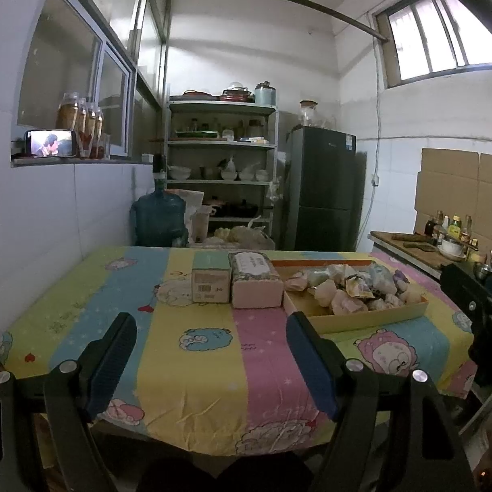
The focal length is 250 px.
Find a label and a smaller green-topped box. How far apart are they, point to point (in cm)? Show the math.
Label: pixel (251, 263), depth ~ 45.3 cm
Smaller green-topped box: pixel (211, 267), depth ~ 42.0 cm
Difference across the image ~ 7.4 cm
Depth difference = 45.3 - 42.0 = 3.3 cm
Total distance = sqrt(difference across the image**2 + depth difference**2) = sqrt(7.4**2 + 3.3**2) = 8.1 cm
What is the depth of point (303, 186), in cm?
201.6
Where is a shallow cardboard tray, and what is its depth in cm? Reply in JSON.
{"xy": [290, 305], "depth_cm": 37.6}
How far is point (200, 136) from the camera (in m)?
2.048
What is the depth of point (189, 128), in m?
2.251
